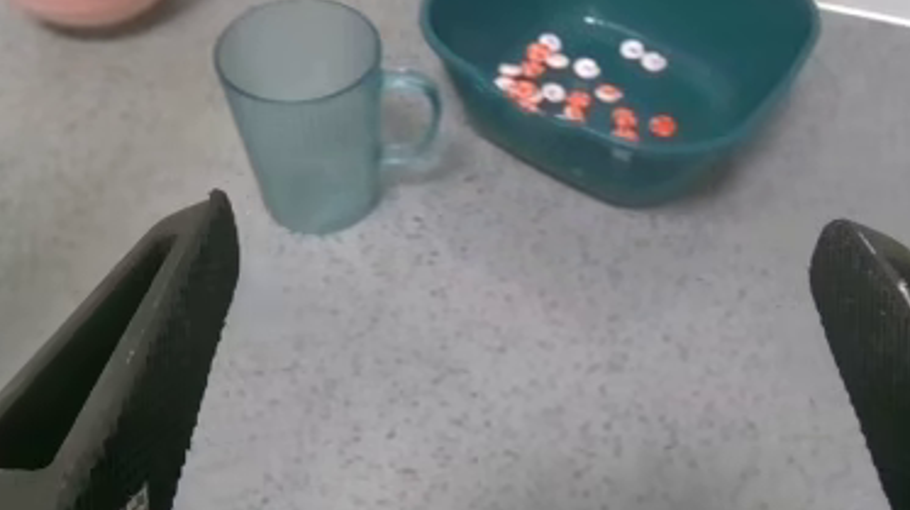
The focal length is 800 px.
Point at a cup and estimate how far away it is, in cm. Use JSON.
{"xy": [303, 113], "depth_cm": 38.2}
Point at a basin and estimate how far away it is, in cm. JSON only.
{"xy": [752, 6], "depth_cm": 51.4}
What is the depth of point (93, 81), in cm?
54.4
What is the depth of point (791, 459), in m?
0.388
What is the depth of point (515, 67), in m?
0.551
